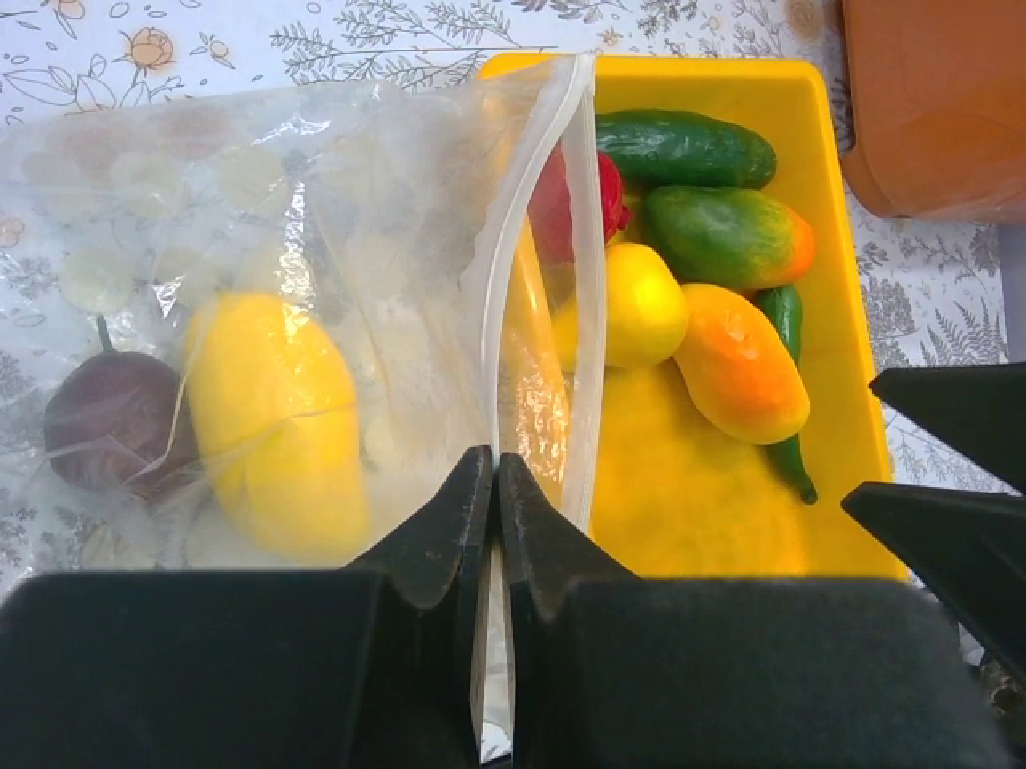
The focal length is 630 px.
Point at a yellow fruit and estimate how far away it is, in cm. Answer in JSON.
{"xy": [268, 385], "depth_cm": 25.3}
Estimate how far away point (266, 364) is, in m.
0.256
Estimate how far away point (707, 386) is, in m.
0.382
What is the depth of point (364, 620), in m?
0.032
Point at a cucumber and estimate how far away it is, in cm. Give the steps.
Position in the image: (658, 144)
Edges: (683, 184), (687, 113)
Apparent size = sqrt((687 - 683)**2 + (184 - 113)**2) = 71 px
Actual size ~ 4.1 cm
Depth = focal length * actual size / apparent size = 630 * 4.1 / 71 = 36.4 cm
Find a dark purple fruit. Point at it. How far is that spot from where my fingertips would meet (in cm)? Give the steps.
Where the fingertips would meet: at (494, 466), depth ~ 14.9 cm
Dark purple fruit: at (108, 415), depth ~ 27.0 cm
Forward = object depth - fingertip depth = 27.0 - 14.9 = 12.1 cm
Right of the fingertips ~ -16.9 cm
Down from the fingertips ~ -0.7 cm
Distance = sqrt(forward**2 + right**2 + down**2) = sqrt(12.1**2 + (-16.9)**2 + (-0.7)**2) = 20.8 cm
